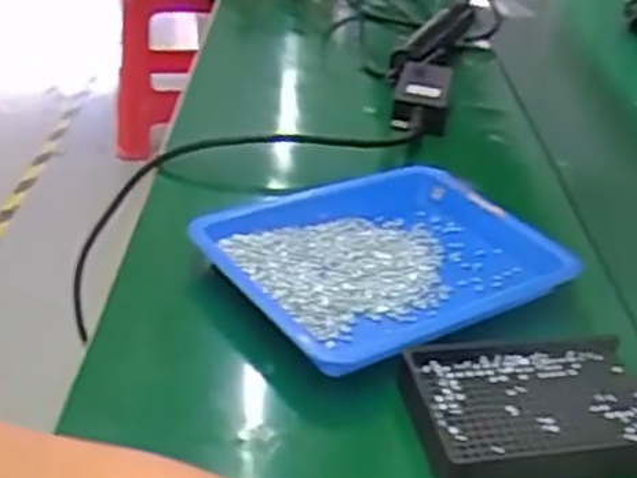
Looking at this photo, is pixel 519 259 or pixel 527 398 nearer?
pixel 527 398

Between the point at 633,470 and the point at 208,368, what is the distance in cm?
27.4

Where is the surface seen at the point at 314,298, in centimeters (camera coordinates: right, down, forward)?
(-0.2, 3.7, 52.7)

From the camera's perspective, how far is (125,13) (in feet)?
8.072

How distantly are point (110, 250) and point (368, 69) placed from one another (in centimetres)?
34.3

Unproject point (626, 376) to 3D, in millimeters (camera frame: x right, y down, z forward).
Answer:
(181, 81, 487)

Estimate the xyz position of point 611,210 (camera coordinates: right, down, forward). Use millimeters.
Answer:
(391, -39, 1114)

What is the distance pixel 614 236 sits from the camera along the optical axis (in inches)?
45.53

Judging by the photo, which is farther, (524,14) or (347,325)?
(524,14)

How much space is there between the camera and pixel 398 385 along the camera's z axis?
0.471 metres

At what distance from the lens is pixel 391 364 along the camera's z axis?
1.583 feet

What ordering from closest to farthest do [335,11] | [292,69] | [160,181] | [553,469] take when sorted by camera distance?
[553,469] → [160,181] → [292,69] → [335,11]

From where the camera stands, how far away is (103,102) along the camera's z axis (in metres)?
2.587

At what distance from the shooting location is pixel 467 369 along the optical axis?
47.5 centimetres

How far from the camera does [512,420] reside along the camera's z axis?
17.51 inches

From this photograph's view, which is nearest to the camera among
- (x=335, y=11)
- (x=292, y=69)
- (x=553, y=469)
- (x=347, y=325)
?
(x=553, y=469)

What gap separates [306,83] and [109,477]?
88.2 centimetres

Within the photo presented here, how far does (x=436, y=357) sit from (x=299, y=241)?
0.149 m

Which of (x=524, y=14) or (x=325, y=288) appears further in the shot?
(x=524, y=14)

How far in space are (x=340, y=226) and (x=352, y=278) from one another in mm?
59

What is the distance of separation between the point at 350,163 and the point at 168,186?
0.153 m

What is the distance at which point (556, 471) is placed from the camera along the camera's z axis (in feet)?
1.380

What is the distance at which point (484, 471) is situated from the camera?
0.406 meters
